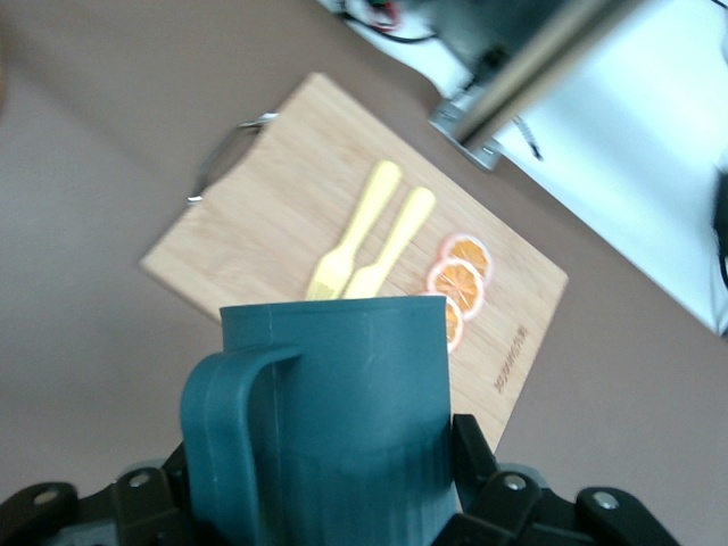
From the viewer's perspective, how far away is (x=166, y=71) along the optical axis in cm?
37.9

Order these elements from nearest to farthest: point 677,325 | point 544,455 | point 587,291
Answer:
1. point 544,455
2. point 587,291
3. point 677,325

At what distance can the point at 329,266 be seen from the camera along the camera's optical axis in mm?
364

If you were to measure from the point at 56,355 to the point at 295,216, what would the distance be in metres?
0.199

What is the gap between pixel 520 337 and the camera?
0.423 m

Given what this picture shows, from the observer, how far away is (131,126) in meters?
0.357

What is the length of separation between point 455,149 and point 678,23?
54.7 centimetres

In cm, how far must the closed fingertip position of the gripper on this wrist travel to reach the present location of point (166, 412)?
20.9

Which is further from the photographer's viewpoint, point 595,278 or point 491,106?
point 595,278

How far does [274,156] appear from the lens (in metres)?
0.377

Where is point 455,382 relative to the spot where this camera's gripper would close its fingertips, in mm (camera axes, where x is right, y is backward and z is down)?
(87, -222, 30)

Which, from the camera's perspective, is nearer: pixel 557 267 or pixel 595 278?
pixel 557 267

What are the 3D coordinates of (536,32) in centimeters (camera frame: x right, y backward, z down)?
(13.3, -34.4, -19.3)

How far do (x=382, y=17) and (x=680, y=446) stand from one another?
0.581m

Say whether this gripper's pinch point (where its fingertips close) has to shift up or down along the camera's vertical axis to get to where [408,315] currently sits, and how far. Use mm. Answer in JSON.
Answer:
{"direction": "up", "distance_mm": 52}

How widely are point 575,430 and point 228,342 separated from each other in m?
0.424

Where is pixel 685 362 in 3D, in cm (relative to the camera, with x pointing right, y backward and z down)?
(37.8, -51.9, 10.0)

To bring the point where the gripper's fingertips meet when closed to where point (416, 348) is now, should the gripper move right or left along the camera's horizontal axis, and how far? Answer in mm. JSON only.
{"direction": "right", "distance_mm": 24}

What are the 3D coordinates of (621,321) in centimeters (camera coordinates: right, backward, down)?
(28.9, -49.9, 4.9)

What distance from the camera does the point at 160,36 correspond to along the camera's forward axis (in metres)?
0.384

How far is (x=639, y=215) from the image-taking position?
563 mm

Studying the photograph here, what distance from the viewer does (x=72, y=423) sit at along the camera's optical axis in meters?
0.296

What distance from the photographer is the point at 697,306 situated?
0.560 metres

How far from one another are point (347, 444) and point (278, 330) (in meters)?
0.033

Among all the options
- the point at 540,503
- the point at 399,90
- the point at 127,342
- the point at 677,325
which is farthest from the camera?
the point at 677,325

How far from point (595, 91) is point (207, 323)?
1.893ft

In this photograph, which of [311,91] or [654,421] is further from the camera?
[654,421]
